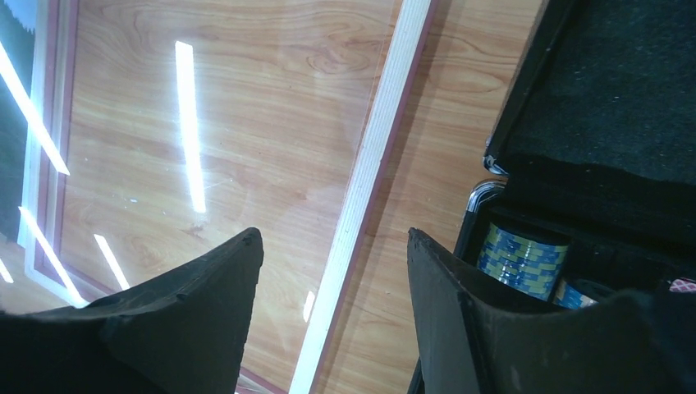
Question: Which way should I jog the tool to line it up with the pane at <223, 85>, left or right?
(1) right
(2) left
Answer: 2

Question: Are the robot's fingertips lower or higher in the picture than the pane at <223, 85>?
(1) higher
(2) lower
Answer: 2

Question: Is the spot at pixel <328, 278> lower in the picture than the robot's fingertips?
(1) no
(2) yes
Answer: 2

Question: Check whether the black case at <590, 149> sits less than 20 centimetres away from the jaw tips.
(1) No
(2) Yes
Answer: 2

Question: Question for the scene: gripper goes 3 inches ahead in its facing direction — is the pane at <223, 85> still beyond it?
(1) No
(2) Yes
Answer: 2

